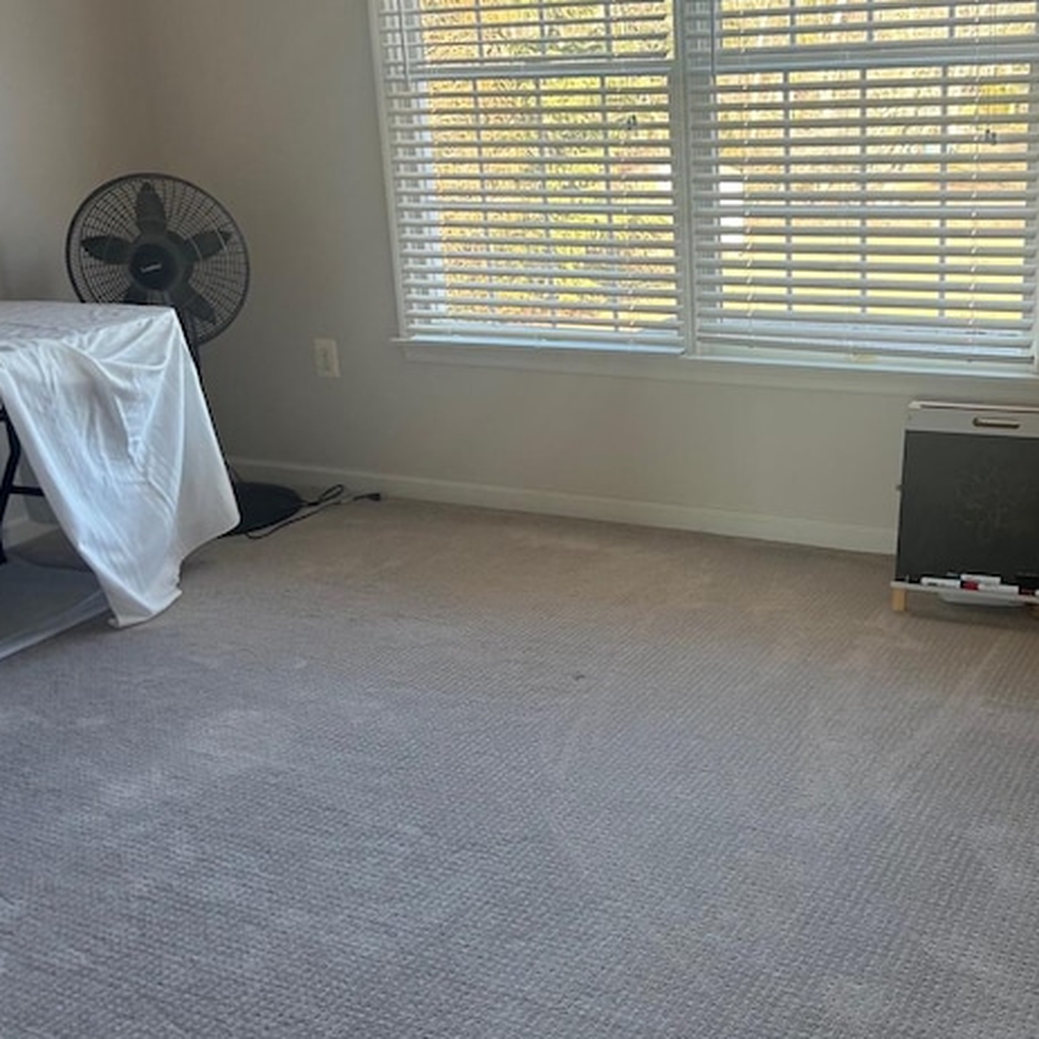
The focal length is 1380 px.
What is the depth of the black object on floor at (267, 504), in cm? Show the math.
Opposite edges: (236, 503), (303, 503)
Physical size ≈ 20.7 cm
Size in pixels = 303 − 236 = 67 px
Depth = focal length × physical size / size in pixels = 1380 × 20.7 / 67 = 426.4 cm
